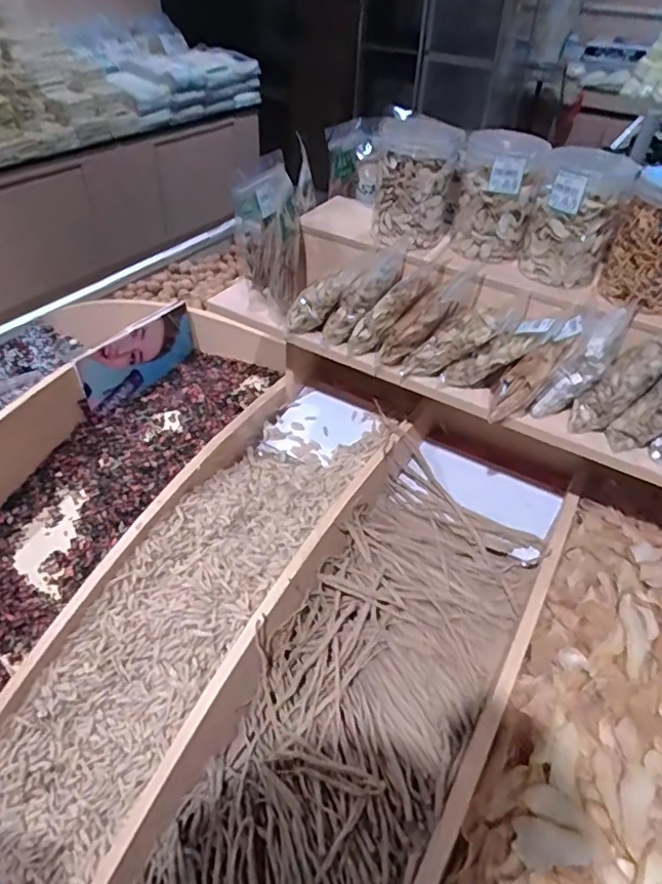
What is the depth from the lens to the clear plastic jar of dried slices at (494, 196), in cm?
64.9
